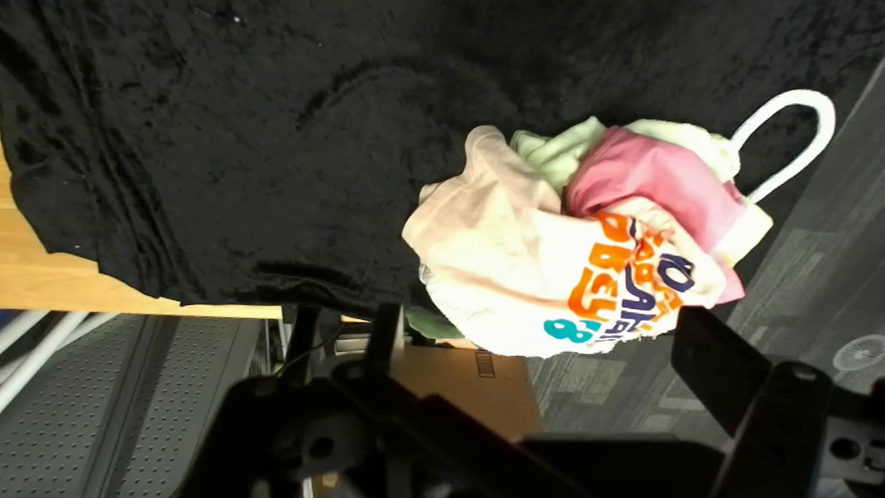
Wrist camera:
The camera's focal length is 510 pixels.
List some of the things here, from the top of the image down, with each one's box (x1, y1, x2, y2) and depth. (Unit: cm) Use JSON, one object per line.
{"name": "black velvet cloth", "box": [0, 0, 885, 315], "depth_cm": 53.8}
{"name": "light green cloth", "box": [510, 117, 740, 193], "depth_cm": 52.3}
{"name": "pink cloth", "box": [565, 127, 747, 303], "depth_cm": 47.2}
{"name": "grey perforated metal panel", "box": [0, 315, 142, 498], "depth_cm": 107.7}
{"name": "grey perforated metal panel", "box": [114, 318, 261, 497], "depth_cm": 138.7}
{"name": "cardboard box", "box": [392, 346, 543, 441], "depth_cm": 112.1}

